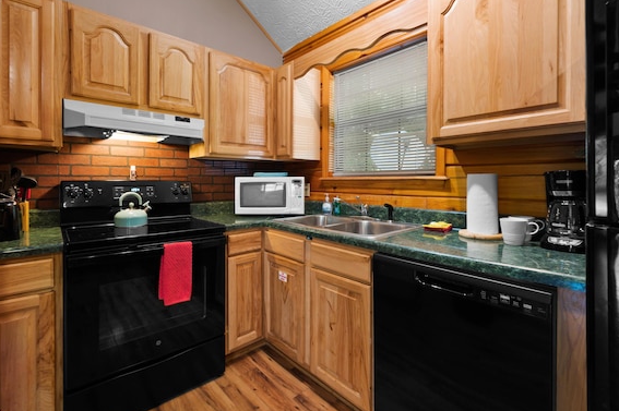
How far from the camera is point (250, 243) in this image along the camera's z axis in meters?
2.12

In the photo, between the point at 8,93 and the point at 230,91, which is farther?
the point at 230,91

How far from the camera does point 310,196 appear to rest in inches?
111

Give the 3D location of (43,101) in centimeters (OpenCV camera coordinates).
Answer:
(-143, -56, 160)

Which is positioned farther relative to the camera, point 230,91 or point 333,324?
point 230,91

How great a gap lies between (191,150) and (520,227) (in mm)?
2198

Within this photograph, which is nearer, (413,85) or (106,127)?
(106,127)

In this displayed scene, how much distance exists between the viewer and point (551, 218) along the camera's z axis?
4.32ft

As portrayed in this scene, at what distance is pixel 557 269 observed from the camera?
99 centimetres

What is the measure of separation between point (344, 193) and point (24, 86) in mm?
2094

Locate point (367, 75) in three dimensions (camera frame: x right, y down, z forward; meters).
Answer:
(0.46, -1.03, 2.44)

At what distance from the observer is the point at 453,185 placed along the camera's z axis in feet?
6.22

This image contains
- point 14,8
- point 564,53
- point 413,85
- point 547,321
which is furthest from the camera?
point 413,85

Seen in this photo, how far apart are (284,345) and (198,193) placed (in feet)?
4.52

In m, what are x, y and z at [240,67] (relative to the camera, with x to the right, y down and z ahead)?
(-0.54, -1.08, 2.36)

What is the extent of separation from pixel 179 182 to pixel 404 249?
5.76 feet

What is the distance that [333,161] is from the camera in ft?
8.89

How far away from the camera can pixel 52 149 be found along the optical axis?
1.76 meters

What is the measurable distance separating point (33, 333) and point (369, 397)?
5.18ft

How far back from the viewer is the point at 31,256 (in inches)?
52.5

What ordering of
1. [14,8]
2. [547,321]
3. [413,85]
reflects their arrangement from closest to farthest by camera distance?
[547,321] < [14,8] < [413,85]

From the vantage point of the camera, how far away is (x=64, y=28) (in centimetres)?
165

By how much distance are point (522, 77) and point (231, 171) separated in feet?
7.12
